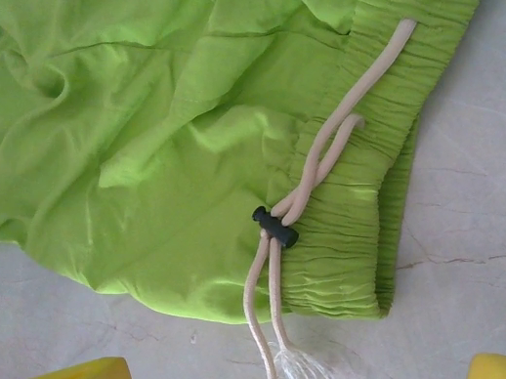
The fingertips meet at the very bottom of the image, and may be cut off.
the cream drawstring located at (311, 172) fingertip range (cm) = 9.9
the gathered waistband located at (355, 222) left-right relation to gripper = right
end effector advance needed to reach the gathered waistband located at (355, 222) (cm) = 9.1
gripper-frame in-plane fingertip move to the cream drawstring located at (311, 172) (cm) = right: 0.7 / up: 2.1
